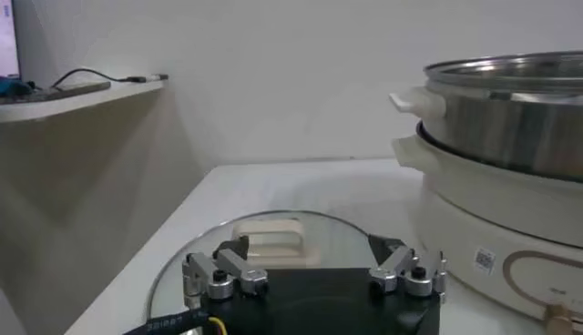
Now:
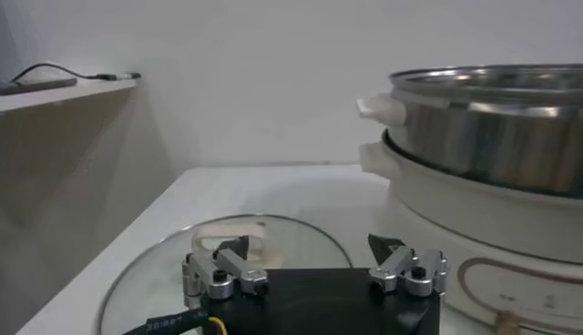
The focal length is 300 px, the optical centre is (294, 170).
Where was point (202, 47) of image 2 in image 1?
[227, 47]
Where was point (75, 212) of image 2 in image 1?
[107, 211]
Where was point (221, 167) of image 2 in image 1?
[247, 164]
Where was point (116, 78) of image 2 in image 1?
[145, 80]
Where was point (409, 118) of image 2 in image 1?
[449, 111]
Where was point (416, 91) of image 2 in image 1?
[454, 83]
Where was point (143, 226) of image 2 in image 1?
[178, 223]
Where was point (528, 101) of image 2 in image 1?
out of view
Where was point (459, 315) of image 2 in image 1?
[504, 309]
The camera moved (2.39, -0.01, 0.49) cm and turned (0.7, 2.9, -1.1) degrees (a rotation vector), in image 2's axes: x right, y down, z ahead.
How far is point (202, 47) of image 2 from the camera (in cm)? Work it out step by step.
Same point in image 1: (227, 47)
Lens distortion: small
With the camera's turn undone = (227, 47) rotated by (-0.7, -2.9, 1.1) degrees = (214, 48)
Disparity in x = 214 − 202 = 12 px
Pixels from centre = 214 − 294 = -80 px
Depth = (focal length × move right − pixels from centre × move ahead) ÷ disparity = (300 × 2.39 − (-80) × 0.49) ÷ 12 = (717 − (-39.2)) ÷ 12 = 756.2 ÷ 12 = 63.0 cm
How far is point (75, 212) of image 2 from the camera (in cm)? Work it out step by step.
Same point in image 1: (107, 211)
Lens distortion: small
With the camera's turn undone = (107, 211) rotated by (-0.7, -2.9, 1.1) degrees = (84, 212)
Disparity in x = 84 − 75 = 9 px, too small to triangulate
Estimated depth ≈ 80.4 cm
